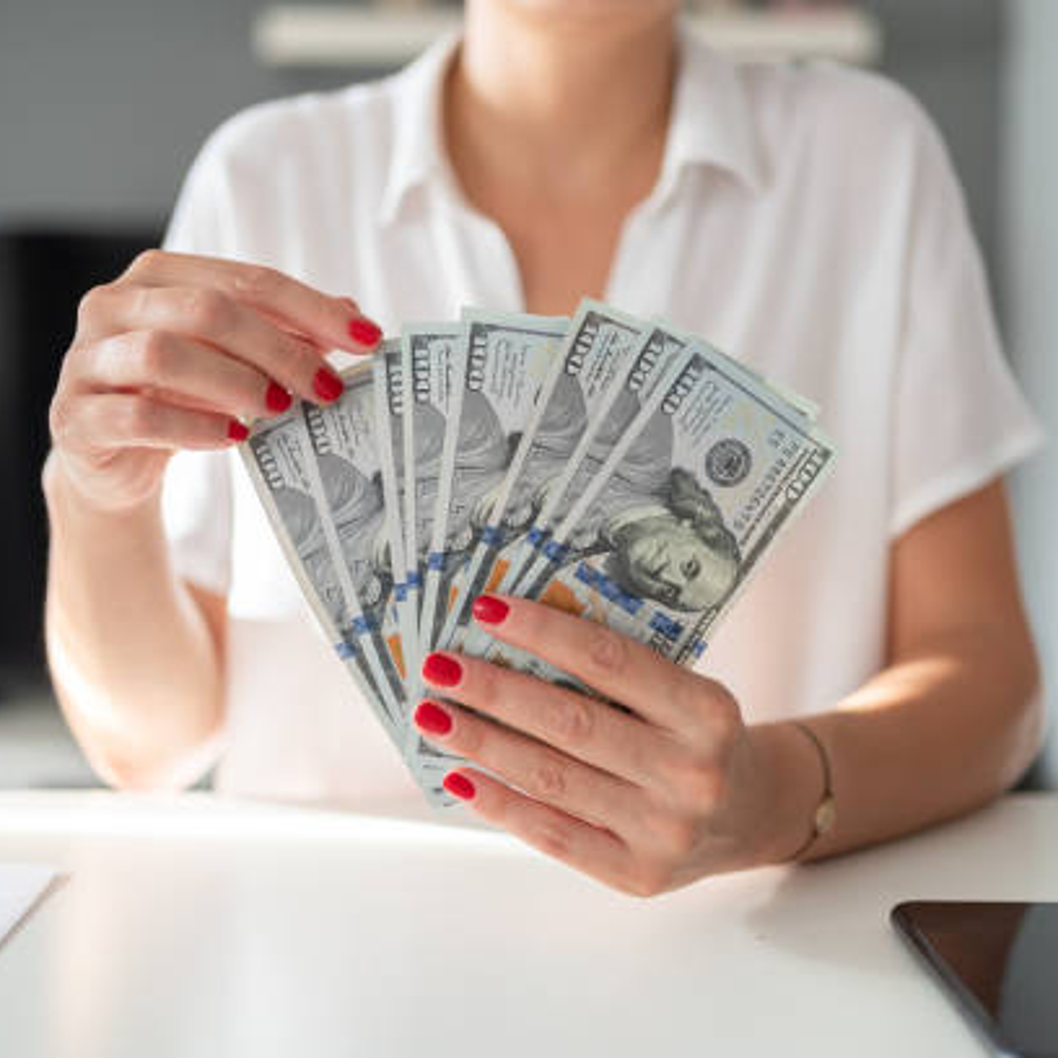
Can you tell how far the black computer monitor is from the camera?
Somewhere near 78.7 inches.
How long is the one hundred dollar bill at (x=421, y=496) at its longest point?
Best guess, 6.2 inches.
